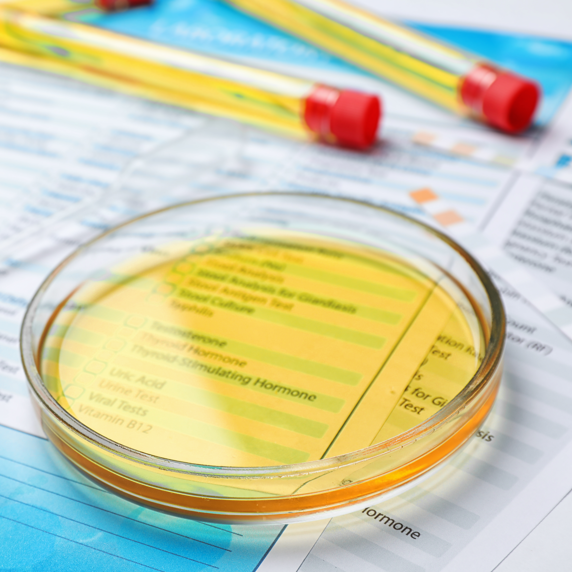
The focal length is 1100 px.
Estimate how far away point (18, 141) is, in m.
0.291
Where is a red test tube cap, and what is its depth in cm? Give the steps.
Location: (501, 98)
Opposite edges: (464, 80), (534, 113)
Span in pixels = √((534 − 464)² + (113 − 80)²) = 77 px
Physical span ≈ 1.9 cm
Distance from the camera = focal length × physical span ÷ span in pixels = 1100 × 1.9 ÷ 77 = 27.1 cm
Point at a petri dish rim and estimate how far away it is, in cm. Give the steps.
Location: (273, 469)
Opposite edges: (26, 376), (503, 346)
Span in pixels = √((503 − 26)² + (376 − 346)²) = 478 px
Physical span ≈ 8.1 cm
Distance from the camera = focal length × physical span ÷ span in pixels = 1100 × 8.1 ÷ 478 = 18.6 cm
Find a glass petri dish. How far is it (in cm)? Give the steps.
Location: (264, 357)
Opposite edges: (27, 367), (501, 343)
Span in pixels = √((501 − 27)² + (367 − 343)²) = 475 px
Physical span ≈ 8.9 cm
Distance from the camera = focal length × physical span ÷ span in pixels = 1100 × 8.9 ÷ 475 = 20.6 cm
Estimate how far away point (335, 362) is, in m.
0.204
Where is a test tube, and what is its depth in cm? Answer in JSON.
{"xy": [180, 77], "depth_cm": 29.7}
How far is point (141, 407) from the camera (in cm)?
20.1
